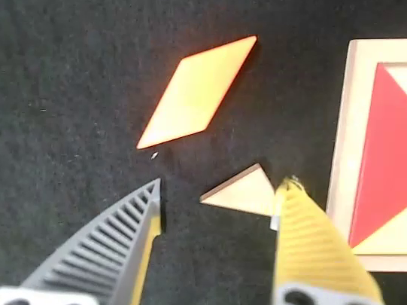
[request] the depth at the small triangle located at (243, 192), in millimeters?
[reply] Roughly 176 mm from the viewpoint.
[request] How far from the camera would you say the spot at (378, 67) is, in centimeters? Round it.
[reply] Looks like 16 cm.
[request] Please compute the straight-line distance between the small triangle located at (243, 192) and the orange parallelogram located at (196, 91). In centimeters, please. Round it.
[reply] Straight line: 6 cm.
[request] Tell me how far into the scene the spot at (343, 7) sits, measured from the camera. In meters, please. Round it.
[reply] Its depth is about 0.15 m.
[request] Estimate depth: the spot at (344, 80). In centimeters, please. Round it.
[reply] Maybe 16 cm.
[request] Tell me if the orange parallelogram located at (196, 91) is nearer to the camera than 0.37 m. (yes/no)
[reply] yes
